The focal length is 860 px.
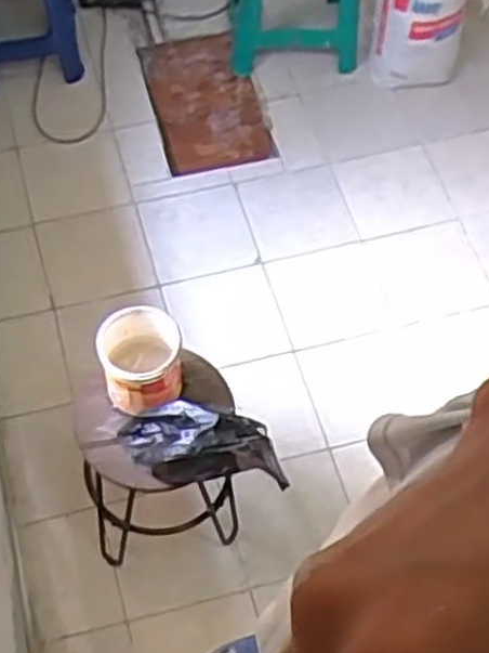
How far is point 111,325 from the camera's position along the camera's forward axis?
1.61 meters

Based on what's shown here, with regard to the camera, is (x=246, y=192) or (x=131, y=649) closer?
(x=131, y=649)

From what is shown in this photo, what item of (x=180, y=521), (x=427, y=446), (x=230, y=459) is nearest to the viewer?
(x=427, y=446)

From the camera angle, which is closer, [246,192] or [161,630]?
[161,630]

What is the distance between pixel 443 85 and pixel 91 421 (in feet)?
5.49

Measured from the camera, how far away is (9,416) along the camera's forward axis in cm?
215.4

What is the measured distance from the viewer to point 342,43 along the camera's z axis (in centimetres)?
280.6

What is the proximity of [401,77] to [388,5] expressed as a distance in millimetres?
206

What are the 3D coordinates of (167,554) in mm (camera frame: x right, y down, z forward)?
(-186, 546, 1999)

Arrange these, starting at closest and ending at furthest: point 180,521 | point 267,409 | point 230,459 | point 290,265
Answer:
point 230,459 < point 180,521 < point 267,409 < point 290,265

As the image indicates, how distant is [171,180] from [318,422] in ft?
2.95

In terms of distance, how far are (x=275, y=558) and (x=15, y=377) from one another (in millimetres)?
820

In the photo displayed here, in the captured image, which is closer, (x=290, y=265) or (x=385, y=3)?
(x=290, y=265)

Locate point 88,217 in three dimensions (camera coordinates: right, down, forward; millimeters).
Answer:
(-448, -302, 2505)

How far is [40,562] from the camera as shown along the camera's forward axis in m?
1.99

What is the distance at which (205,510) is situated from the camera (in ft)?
5.98

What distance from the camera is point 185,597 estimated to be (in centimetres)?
194.9

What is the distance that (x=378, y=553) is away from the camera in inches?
8.73

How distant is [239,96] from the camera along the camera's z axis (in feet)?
9.18

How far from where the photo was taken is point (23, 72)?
8.784 ft

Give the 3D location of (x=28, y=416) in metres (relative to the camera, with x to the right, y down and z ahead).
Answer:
(-0.554, 0.232, 2.175)

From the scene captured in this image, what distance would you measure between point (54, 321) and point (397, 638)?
7.187 feet

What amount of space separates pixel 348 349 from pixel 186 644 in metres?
0.88
